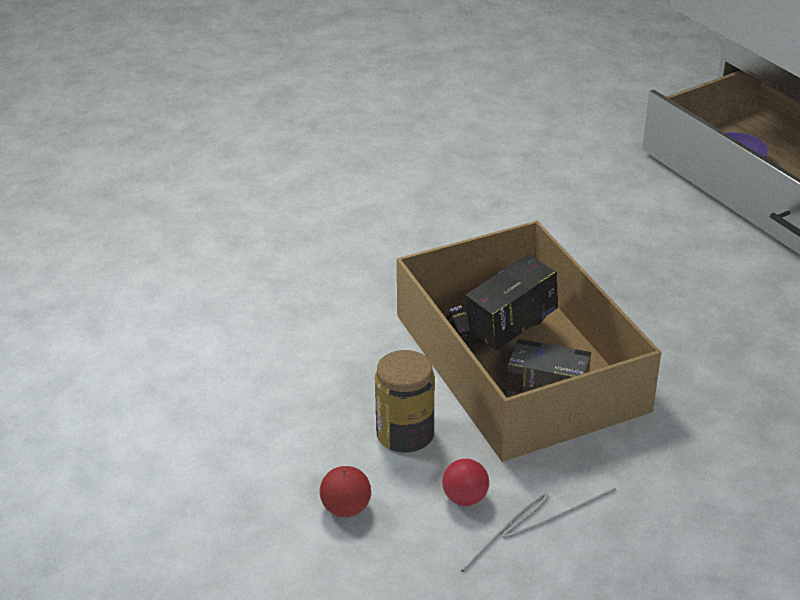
[request] Tell me if the box located at column 512, row 301 is beyond 1 metre from the camera.
a: No
b: Yes
[reply] b
[request] how far away is the jar located at column 405, row 401 from the camera in this shot
a: 5.09 metres
b: 1.89 metres
c: 1.15 metres
d: 3.10 metres
[reply] b
[request] More than 1 metre between the camera and the ball located at column 465, row 482?
a: Yes
b: No
[reply] a
[request] What distance is point column 226, row 127 from the camera at?
a: 2.72 metres
b: 1.45 metres
[reply] a
[request] Point column 461, row 180 is it farther from camera than point column 545, row 369?
a: No
b: Yes
[reply] b
